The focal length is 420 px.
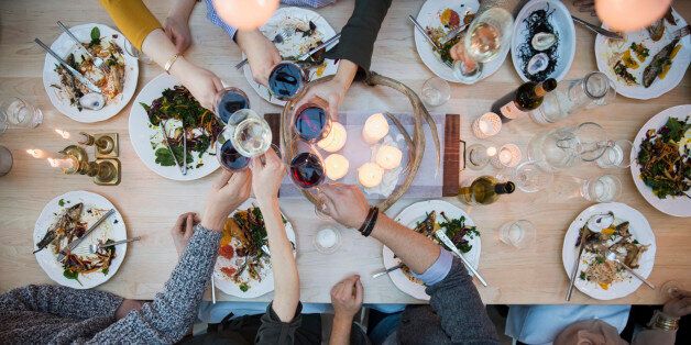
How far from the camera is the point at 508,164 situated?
1619 mm

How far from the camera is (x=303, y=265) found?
163 centimetres

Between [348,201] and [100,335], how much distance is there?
947 mm

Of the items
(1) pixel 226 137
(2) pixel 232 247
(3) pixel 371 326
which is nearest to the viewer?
(1) pixel 226 137

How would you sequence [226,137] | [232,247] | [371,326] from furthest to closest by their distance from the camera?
[371,326]
[232,247]
[226,137]

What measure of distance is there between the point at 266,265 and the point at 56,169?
90 cm

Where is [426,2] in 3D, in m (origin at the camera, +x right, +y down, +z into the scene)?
(0.31, -0.65, 1.61)

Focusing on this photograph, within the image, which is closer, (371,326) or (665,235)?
(665,235)

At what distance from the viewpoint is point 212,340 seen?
144cm

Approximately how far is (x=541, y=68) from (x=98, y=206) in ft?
5.84

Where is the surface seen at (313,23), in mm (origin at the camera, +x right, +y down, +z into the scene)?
(-123, -563, 1594)

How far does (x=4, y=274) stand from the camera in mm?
1652

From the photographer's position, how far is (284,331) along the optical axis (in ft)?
4.51

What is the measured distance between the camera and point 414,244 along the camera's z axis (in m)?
1.45

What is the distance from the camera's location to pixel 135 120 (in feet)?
5.19

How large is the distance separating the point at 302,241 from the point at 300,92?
1.85 ft

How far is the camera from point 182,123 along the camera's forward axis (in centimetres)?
159

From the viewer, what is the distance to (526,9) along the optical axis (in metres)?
1.60

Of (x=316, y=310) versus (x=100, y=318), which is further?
(x=316, y=310)

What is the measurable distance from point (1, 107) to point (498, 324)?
272 cm

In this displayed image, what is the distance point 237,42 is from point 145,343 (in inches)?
43.5

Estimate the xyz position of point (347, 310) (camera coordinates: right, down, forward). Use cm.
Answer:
(1, 53, 160)

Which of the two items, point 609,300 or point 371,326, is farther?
point 371,326
